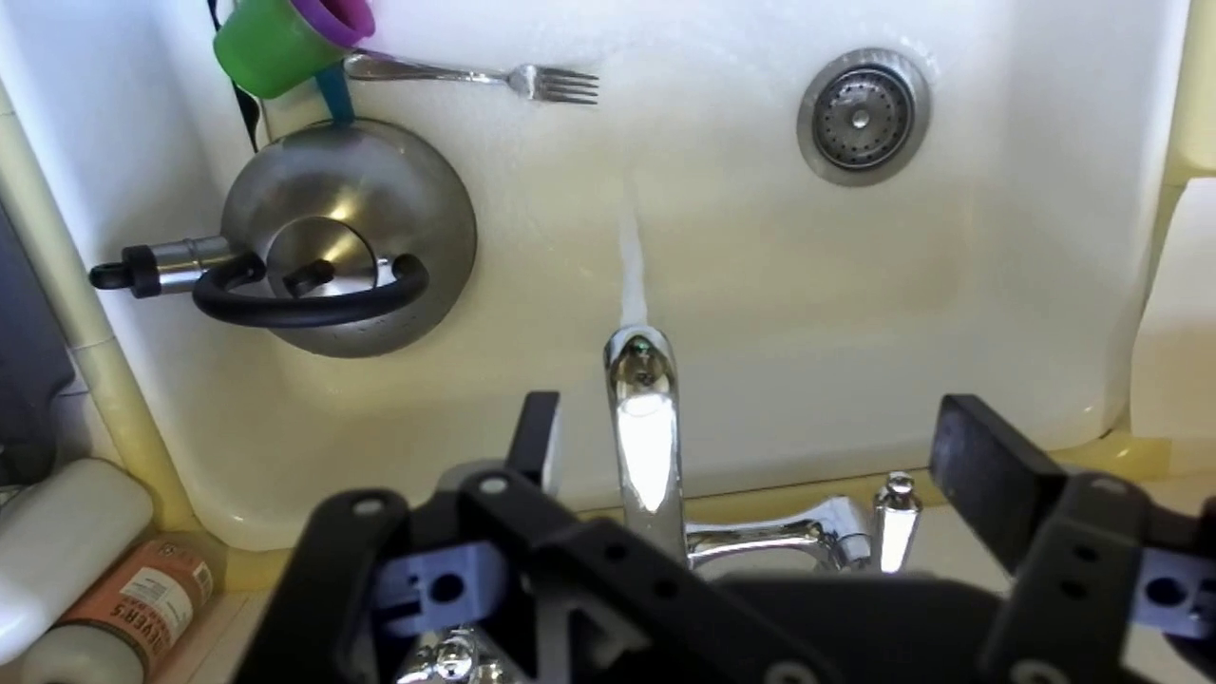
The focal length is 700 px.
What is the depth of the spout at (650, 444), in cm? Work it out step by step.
Real span ~ 2.5 cm
Edge pixels: (617, 449), (678, 441)
Span in the image = sqrt((678 - 617)**2 + (449 - 441)**2) = 62 px
Distance from the camera = focal length * real span / span in the image = 700 * 2.5 / 62 = 28.2 cm
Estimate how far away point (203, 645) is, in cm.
49.6
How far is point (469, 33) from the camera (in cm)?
55.9
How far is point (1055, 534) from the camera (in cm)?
9.5
